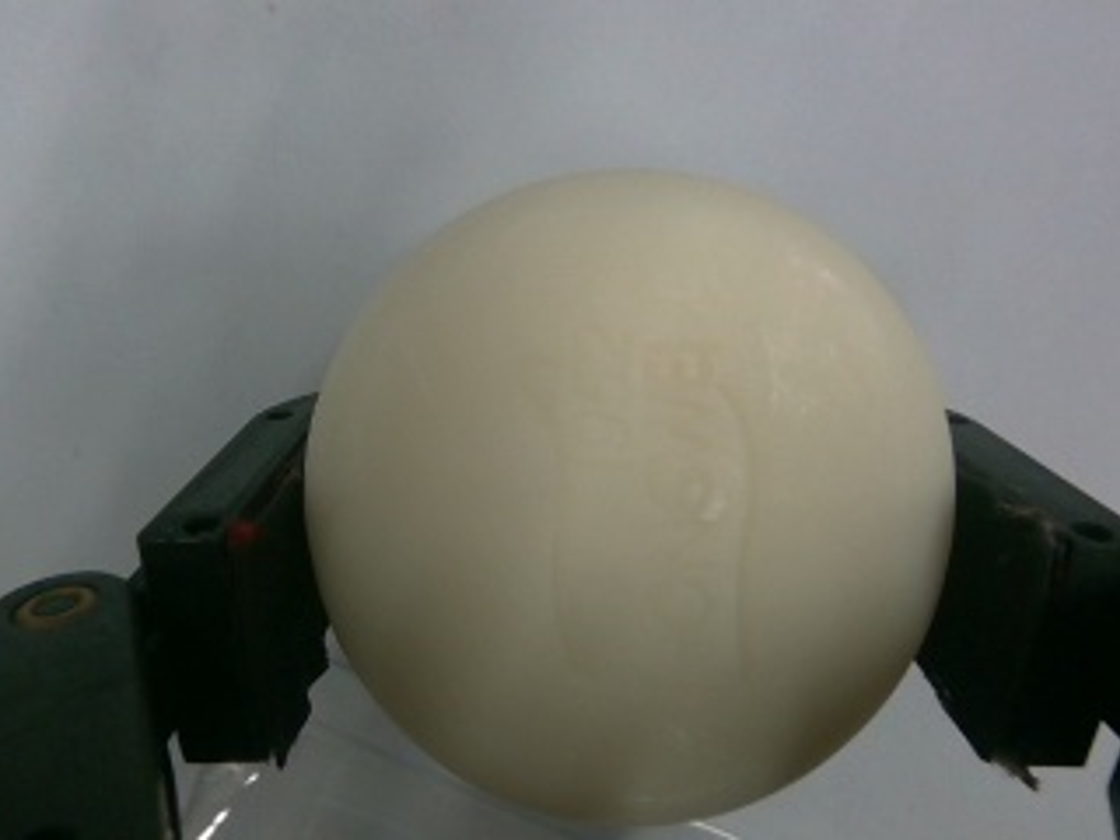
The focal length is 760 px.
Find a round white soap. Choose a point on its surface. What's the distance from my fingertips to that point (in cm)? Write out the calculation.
Where the fingertips would meet: pixel (604, 463), depth: about 11.2 cm
Round white soap: pixel (631, 449), depth: about 6.7 cm
Ahead = object depth - fingertip depth = 6.7 - 11.2 = -4.5 cm
Right of the fingertips: about -0.2 cm
Down from the fingertips: about -0.4 cm
Total distance = sqrt(ahead^2 + right^2 + down^2) = sqrt((-4.5)^2 + (-0.2)^2 + (-0.4)^2) = 4.5 cm
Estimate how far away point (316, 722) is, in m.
0.127
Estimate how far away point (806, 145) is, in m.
0.123
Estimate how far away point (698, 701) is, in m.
0.070
